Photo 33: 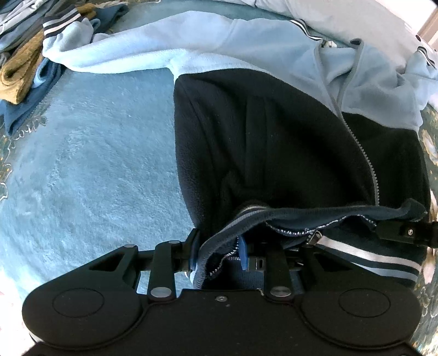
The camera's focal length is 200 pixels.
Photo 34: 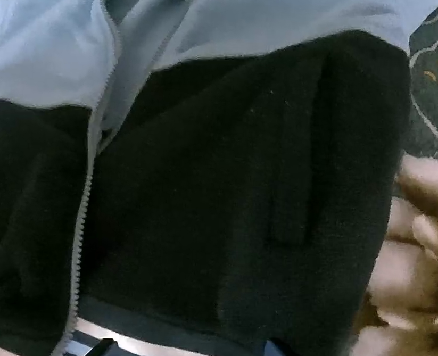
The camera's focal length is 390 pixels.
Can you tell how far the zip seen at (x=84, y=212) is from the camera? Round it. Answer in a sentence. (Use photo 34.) Measured from the camera, the zip seen at (x=84, y=212) is 21 cm away.
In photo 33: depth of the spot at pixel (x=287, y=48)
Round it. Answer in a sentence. Looking through the camera, the spot at pixel (x=287, y=48) is about 23 cm away.
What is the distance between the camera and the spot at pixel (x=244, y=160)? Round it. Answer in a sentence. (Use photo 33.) The distance between the camera and the spot at pixel (x=244, y=160) comes out to 17 cm.
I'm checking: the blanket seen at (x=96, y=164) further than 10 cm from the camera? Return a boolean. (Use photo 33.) true
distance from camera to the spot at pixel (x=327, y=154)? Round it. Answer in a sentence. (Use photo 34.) The distance from the camera to the spot at pixel (x=327, y=154) is 18 cm.
